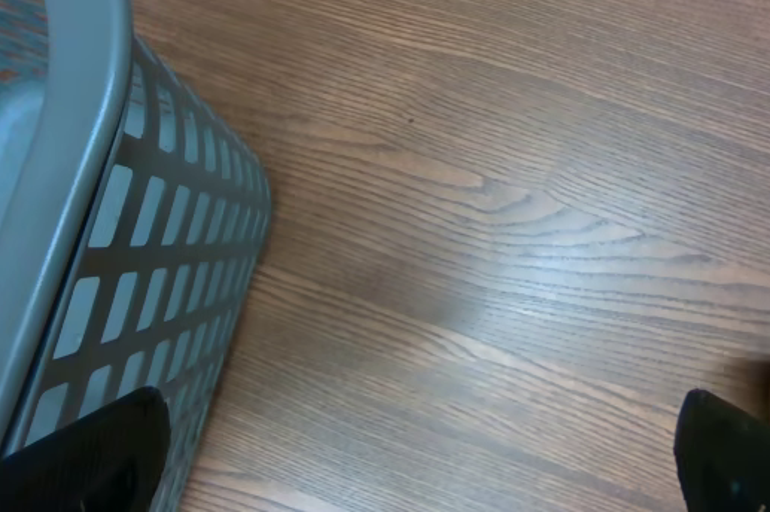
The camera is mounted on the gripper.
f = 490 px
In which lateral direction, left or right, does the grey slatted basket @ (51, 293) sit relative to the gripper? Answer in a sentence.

The side of the gripper that the grey slatted basket @ (51, 293) is on is the left.

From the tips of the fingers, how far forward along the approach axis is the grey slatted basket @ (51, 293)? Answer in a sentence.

Along the tool axis, the grey slatted basket @ (51, 293) sits beyond the tool tip by 42 mm.

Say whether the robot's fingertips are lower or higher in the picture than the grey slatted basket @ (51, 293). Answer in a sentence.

The robot's fingertips are lower in the picture.

